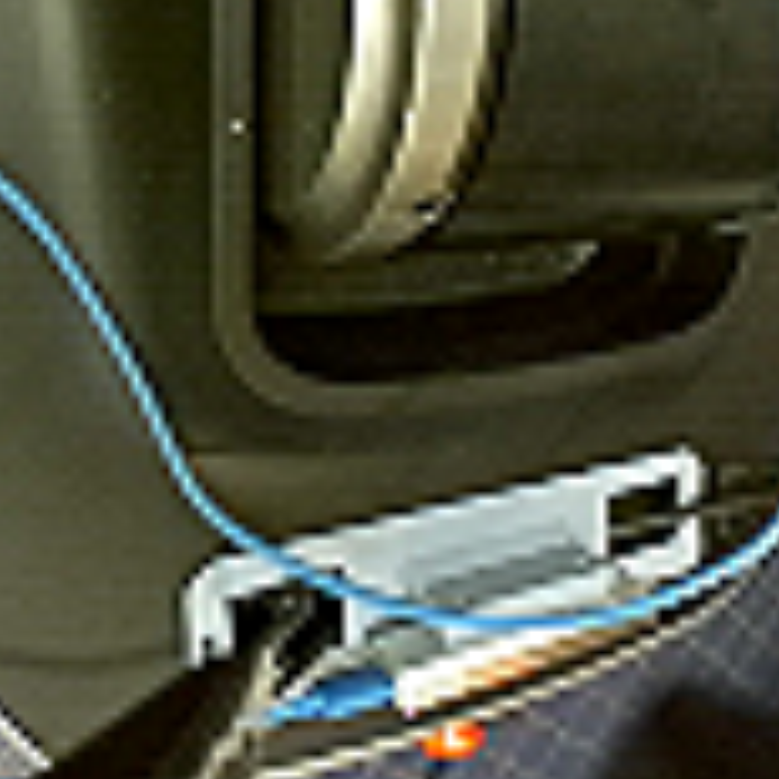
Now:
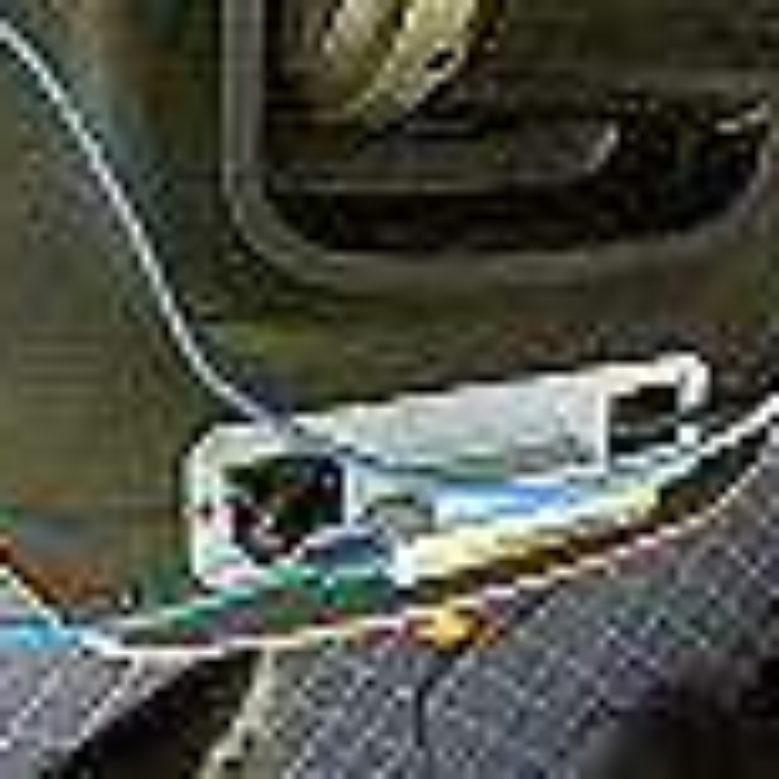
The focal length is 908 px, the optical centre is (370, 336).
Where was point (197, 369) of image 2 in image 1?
[196, 503]
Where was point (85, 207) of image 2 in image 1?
[85, 356]
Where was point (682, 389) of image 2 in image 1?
[680, 484]
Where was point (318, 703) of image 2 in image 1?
out of view
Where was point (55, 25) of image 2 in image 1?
[51, 182]
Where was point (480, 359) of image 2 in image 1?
[474, 470]
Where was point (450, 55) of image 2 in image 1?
[438, 199]
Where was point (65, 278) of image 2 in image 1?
[60, 423]
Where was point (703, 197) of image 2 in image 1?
[685, 302]
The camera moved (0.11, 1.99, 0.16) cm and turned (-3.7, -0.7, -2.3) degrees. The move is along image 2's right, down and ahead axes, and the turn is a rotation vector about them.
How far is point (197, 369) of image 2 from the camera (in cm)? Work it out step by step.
Same point in image 1: (196, 503)
Lens distortion: small
Without the rotation = (196, 503) rotated by (3.7, 0.7, 2.3) degrees = (204, 436)
Parallax in y = 436 - 369 = 67 px
Pixels from centre = 436 - 336 = 100 px
Depth = (focal length · move down - pixels from centre · move ahead) / parallax = (908 · 1.99 - 100 · 0.16) / 67 = (1806.92 - 16) / 67 = 1790.92 / 67 = 26.7 cm
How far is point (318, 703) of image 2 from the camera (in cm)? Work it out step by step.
Same point in image 1: out of view, so can't triangulate
Depth by eye ≈ 78.1 cm
